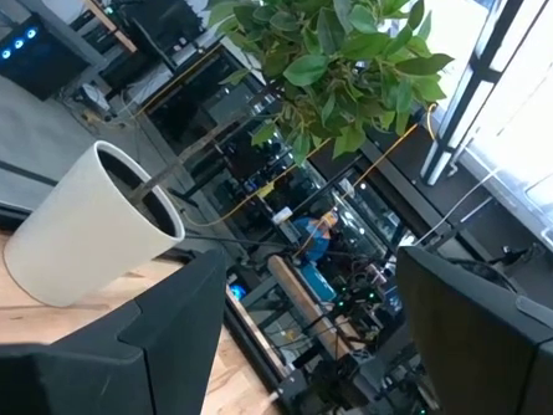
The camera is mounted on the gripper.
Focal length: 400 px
the white pot @ (87,239) forward separation from the jaw tips along the gripper's axis (inches)	9.5
the white pot @ (87,239) left-right relation to gripper	left
